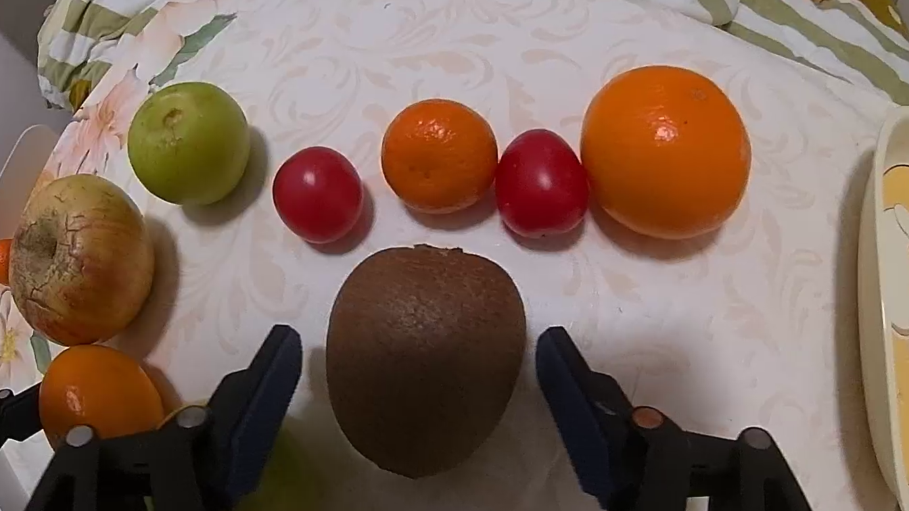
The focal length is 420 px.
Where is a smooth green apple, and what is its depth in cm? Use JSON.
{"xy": [187, 143], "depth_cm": 13.3}
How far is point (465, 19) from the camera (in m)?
0.18
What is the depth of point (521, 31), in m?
0.17
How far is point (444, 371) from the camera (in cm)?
9.2
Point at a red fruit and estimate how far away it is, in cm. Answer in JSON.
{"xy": [541, 183], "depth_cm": 11.7}
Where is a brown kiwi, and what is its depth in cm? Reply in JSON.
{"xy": [424, 347], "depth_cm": 9.4}
